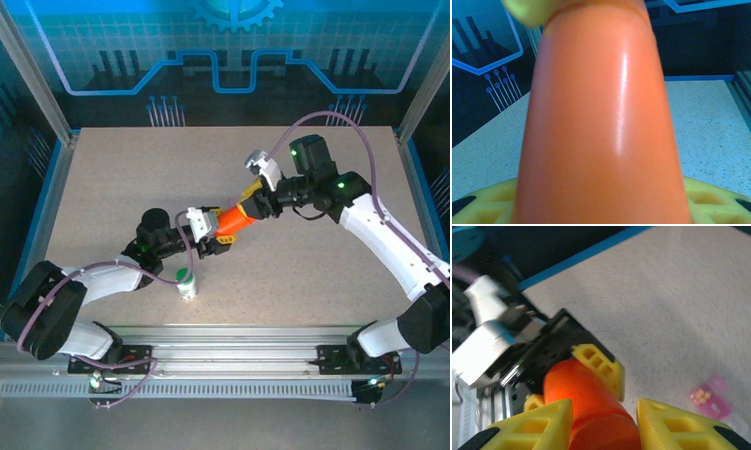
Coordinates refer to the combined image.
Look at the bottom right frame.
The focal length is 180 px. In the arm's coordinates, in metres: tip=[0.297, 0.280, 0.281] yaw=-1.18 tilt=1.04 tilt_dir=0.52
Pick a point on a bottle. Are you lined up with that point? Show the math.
Bottle: at (588, 403)
Going straight down, the gripper lands at: (607, 410)
Offset right in the image: about -0.013 m
Offset up in the image: about 0.006 m
Image right, in the arm's axes = (cos(yaw), sin(yaw)) = (cos(-1.18), sin(-1.18)) = (0.381, -0.925)
Image up, in the arm's axes = (-sin(yaw), cos(yaw)) = (0.925, 0.381)
Move = offset right * image right + offset up * image up = -0.013 * (0.381, -0.925) + 0.006 * (0.925, 0.381) = (0.001, 0.014) m
Goal = tip + move = (0.297, 0.280) + (0.001, 0.014) = (0.298, 0.294) m
Length of the move = sqrt(0.001^2 + 0.014^2) = 0.014 m
Lined up (within 0.02 m)? 0.014 < 0.02, so yes
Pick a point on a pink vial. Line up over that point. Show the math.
Pink vial: at (708, 397)
Going straight down, the gripper lands at: (607, 410)
Offset right in the image: about 0.126 m
Offset up in the image: about 0.063 m
Image right, in the arm's axes = (cos(yaw), sin(yaw)) = (cos(-1.18), sin(-1.18)) = (0.381, -0.925)
Image up, in the arm's axes = (-sin(yaw), cos(yaw)) = (0.925, 0.381)
Move = offset right * image right + offset up * image up = 0.126 * (0.381, -0.925) + 0.063 * (0.925, 0.381) = (0.106, -0.093) m
Goal = tip + move = (0.297, 0.280) + (0.106, -0.093) = (0.403, 0.187) m
Length of the move = sqrt(0.106^2 + (-0.093)^2) = 0.141 m
Lined up to begin with (within 0.02 m)? 0.141 >= 0.02, so no
